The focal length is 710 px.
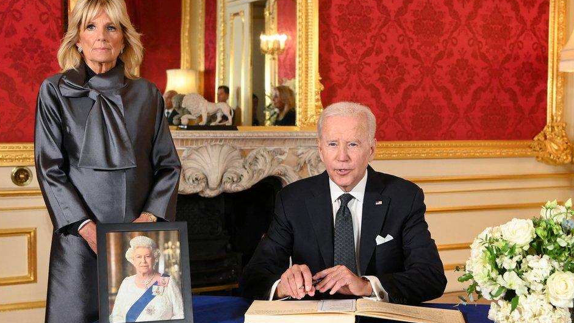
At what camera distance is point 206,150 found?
173 inches

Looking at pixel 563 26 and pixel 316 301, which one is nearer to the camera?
pixel 316 301

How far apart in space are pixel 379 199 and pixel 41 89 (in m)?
1.23

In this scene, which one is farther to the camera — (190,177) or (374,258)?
(190,177)

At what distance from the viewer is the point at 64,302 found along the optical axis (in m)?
2.37

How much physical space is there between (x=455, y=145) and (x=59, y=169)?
3.61 m

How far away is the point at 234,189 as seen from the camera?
178 inches

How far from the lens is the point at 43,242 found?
4.14 meters

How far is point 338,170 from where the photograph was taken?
7.92 ft

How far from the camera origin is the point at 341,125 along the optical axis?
7.86 feet

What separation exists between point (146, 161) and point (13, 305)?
2.06m

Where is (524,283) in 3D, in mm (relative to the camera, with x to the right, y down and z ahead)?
(545, 280, 1618)

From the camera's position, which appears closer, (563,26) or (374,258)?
(374,258)

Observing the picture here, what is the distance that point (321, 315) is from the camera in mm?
1804

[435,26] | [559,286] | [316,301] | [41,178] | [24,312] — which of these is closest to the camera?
[559,286]

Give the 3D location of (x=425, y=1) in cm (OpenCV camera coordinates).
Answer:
(102, -119, 522)

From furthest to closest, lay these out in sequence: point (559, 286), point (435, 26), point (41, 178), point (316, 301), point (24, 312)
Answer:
point (435, 26) > point (24, 312) > point (41, 178) > point (316, 301) > point (559, 286)

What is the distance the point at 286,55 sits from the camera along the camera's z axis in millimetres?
4713

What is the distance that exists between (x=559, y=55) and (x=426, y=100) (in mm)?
1245

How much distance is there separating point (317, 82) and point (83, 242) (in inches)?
106

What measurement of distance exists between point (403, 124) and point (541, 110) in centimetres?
129

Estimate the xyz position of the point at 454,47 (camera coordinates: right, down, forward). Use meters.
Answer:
(1.27, -0.86, 5.32)

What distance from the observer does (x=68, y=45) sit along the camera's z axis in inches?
98.4
